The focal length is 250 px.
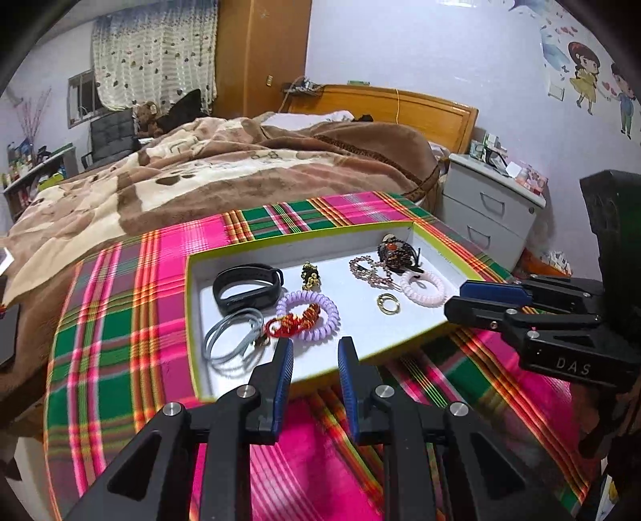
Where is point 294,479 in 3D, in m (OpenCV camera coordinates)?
(-0.014, 0.121, 0.113)

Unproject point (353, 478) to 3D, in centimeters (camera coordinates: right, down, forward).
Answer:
(2.2, 12.3, 11.5)

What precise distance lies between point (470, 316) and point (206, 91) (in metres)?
2.706

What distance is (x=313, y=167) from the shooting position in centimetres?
74.1

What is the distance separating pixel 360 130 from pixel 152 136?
73.72 inches

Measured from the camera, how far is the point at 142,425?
0.118m

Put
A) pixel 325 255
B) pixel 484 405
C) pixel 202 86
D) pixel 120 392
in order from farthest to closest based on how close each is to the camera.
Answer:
pixel 202 86, pixel 325 255, pixel 484 405, pixel 120 392

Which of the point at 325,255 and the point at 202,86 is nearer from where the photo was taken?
the point at 325,255

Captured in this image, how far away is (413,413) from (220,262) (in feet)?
0.718

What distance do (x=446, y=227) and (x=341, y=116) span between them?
1346mm

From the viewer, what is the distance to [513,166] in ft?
2.311

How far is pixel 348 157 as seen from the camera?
0.833 meters

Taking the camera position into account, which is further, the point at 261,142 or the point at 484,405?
the point at 261,142

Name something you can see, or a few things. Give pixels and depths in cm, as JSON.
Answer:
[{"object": "nightstand", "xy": [489, 209], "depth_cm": 71.2}, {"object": "shallow white tray", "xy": [248, 249], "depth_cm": 24.2}, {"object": "plaid-covered worktop", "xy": [120, 321], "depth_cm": 18.2}, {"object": "bed", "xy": [240, 168], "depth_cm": 67.9}]

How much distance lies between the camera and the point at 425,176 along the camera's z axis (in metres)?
0.755

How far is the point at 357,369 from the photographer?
9.3 cm

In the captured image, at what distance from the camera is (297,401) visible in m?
0.156

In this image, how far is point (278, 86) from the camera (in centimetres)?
152.6
